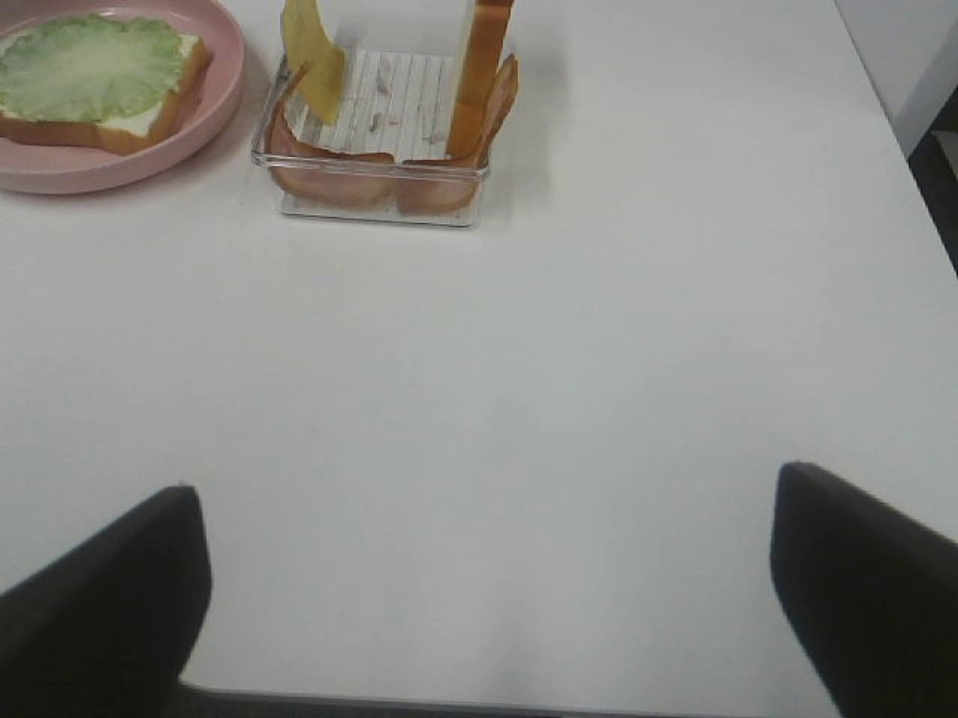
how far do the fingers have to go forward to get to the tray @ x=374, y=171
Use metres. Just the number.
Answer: 0.325
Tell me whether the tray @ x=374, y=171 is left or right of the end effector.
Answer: left
